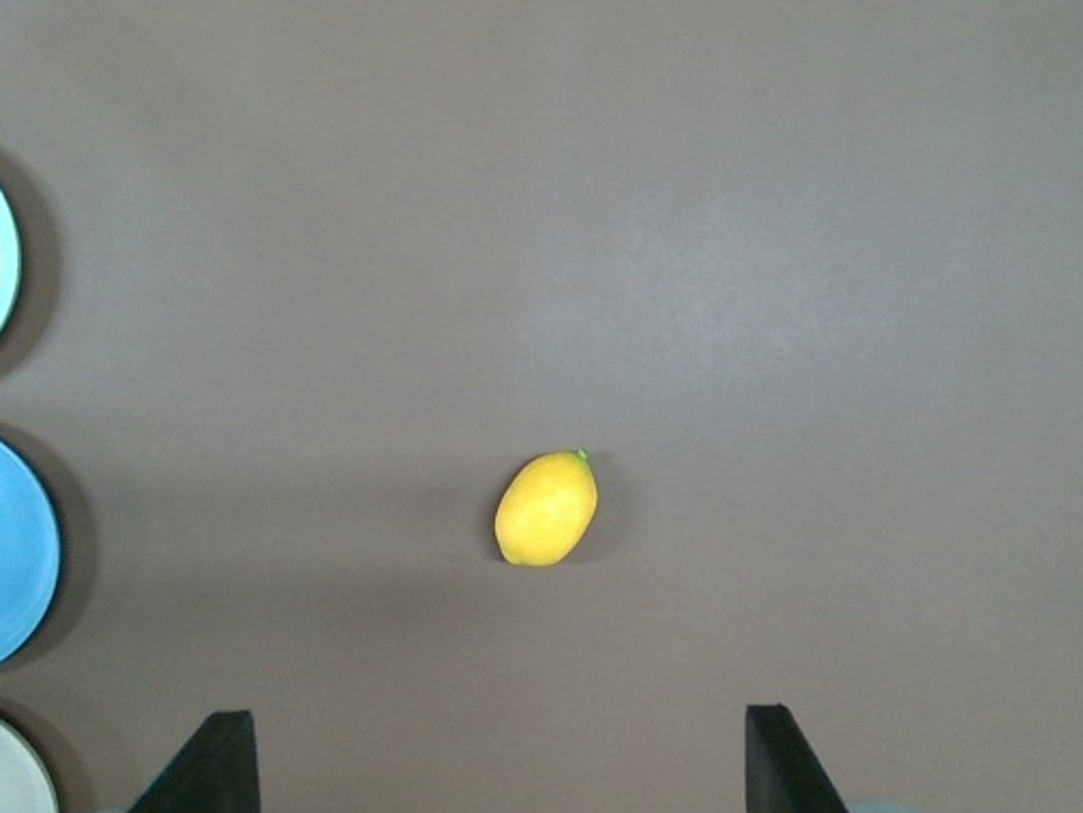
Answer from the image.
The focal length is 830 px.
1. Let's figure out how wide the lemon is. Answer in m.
0.067
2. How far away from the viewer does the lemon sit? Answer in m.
0.568
